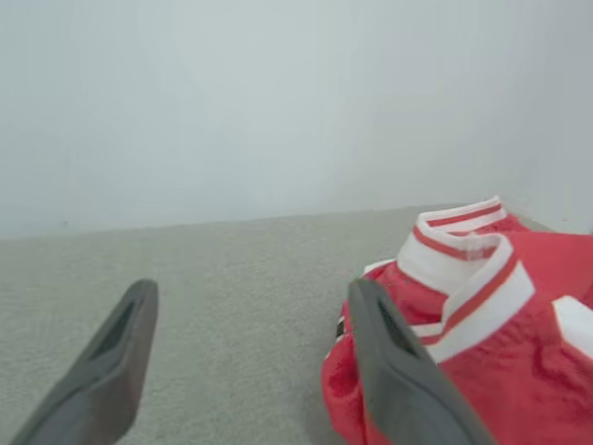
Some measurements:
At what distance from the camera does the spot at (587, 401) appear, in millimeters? Around 154 mm.
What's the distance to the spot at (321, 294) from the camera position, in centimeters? That's 33.2 cm.
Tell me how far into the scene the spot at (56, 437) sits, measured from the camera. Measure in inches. The camera is 2.5 in from the spot at (56, 437).
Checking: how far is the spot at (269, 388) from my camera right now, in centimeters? Depth: 23.1 cm.
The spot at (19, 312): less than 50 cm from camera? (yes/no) yes
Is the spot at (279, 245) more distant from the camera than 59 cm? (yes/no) no
